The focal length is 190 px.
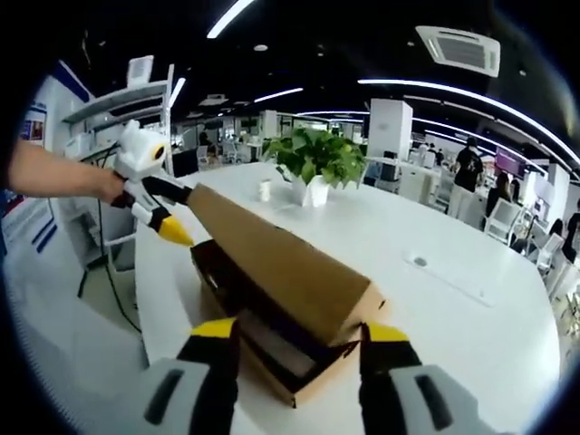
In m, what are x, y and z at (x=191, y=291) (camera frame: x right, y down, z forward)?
(-0.211, 0.115, 0.323)

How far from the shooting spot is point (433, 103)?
3.447 metres

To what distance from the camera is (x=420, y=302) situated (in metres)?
0.312

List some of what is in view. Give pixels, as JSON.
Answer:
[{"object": "bare forearm", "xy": [54, 177]}]

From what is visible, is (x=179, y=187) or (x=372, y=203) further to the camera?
(x=372, y=203)

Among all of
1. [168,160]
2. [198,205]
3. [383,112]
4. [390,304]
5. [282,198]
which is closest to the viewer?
[198,205]

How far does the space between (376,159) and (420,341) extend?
12.207 ft

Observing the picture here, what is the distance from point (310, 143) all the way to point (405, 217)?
479 mm

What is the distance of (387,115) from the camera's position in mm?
4308

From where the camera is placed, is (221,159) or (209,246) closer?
(209,246)

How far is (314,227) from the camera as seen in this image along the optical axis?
0.576 m

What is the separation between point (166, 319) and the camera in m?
0.254

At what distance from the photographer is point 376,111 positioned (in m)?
4.457

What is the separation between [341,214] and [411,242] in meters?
0.270

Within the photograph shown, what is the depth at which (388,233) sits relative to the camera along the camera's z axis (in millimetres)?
563

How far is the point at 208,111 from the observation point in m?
5.085

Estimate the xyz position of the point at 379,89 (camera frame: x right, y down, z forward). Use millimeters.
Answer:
(2191, -3909, 3731)

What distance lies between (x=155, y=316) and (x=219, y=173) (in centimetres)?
127.6
